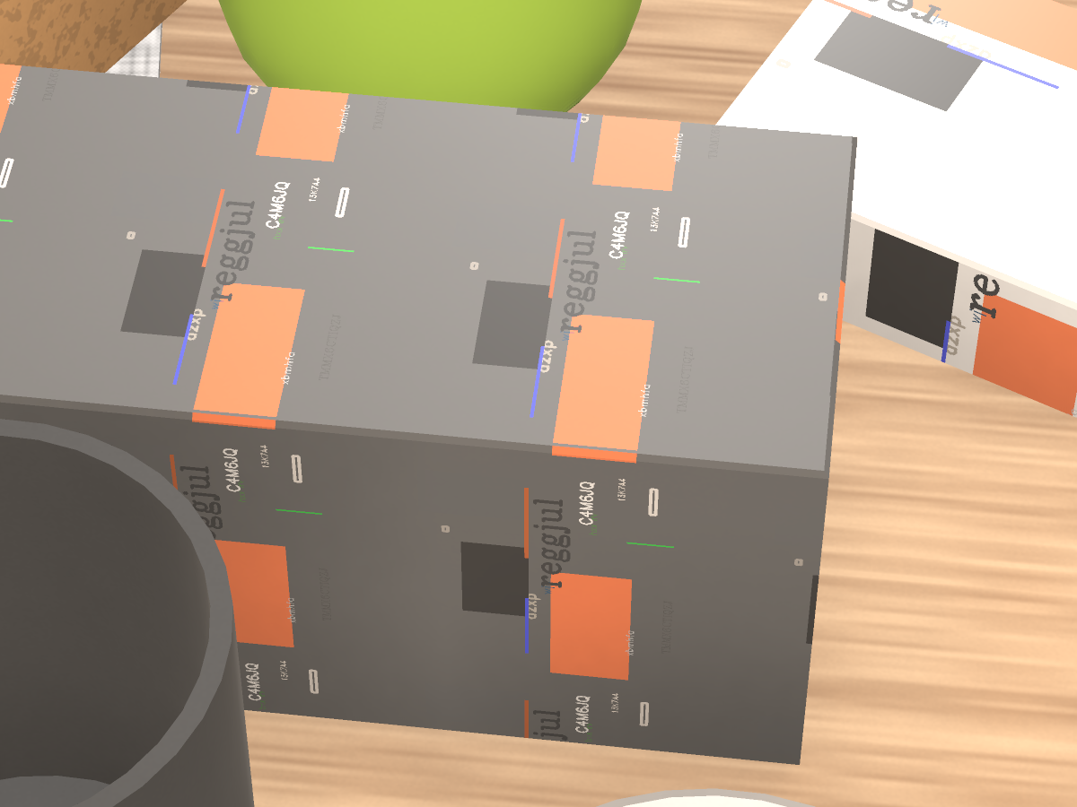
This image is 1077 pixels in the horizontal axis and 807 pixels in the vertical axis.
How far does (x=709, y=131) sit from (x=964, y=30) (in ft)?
0.333

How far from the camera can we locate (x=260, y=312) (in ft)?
1.688

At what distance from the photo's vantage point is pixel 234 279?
0.519m

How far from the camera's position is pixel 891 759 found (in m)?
0.553

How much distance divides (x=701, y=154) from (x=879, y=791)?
4.13 inches

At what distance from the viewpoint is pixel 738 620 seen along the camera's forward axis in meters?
0.522

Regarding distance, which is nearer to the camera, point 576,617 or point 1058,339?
point 576,617

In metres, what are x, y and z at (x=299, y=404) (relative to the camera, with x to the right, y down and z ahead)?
(-0.035, 0.000, 0.503)

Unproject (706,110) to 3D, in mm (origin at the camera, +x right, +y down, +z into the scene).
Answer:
(32, -55, 650)

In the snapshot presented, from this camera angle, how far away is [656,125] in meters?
0.540

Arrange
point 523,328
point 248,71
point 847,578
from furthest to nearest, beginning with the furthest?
1. point 248,71
2. point 847,578
3. point 523,328

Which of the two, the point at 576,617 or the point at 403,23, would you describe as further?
the point at 403,23

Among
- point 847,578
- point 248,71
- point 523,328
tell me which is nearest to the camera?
point 523,328

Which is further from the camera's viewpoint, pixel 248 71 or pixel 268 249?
pixel 248 71

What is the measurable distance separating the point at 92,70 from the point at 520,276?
158 millimetres

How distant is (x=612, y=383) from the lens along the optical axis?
50.5 centimetres

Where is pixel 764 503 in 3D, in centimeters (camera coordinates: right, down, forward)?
(3.3, 1.4, 50.0)

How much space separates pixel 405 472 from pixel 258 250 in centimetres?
4.4

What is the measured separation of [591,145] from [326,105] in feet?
0.139

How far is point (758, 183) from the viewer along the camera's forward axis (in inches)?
20.95

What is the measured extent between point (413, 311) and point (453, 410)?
2.0cm

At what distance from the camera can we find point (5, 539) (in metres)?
0.498

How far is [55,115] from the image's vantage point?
21.33 inches
